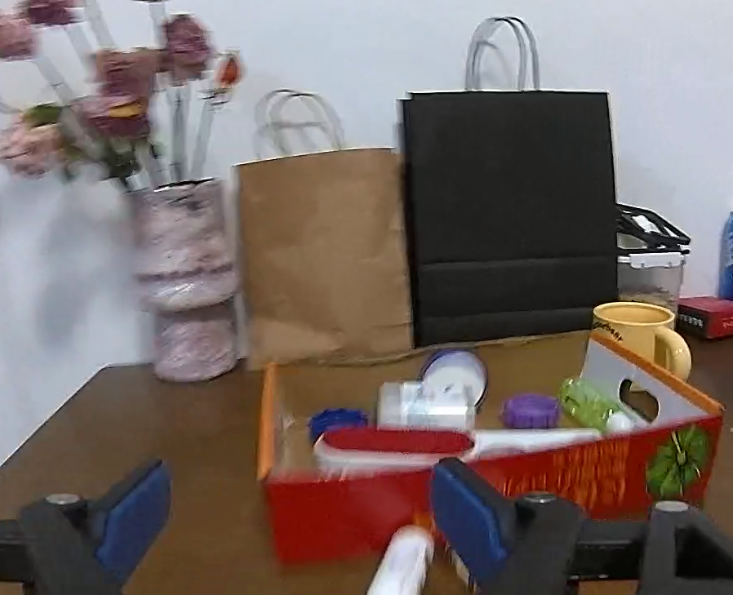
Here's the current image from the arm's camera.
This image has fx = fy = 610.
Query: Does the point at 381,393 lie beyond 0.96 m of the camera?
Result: no
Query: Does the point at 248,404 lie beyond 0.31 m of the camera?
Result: yes
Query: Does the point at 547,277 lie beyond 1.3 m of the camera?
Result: no
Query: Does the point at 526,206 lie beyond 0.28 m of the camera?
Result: yes
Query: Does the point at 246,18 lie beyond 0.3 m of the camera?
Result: yes
